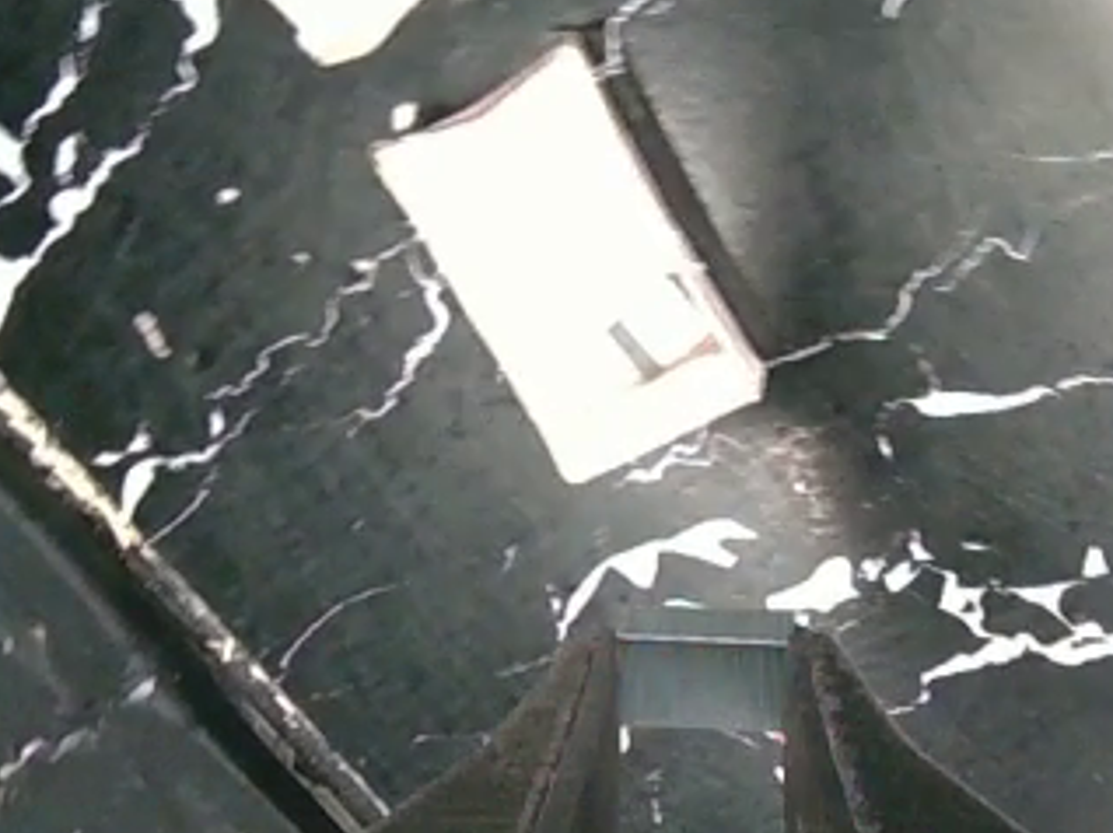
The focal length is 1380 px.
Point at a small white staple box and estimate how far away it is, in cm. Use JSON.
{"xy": [533, 204], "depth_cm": 18.1}
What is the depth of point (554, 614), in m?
0.222
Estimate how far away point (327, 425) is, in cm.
21.3
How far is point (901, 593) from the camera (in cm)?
21.4
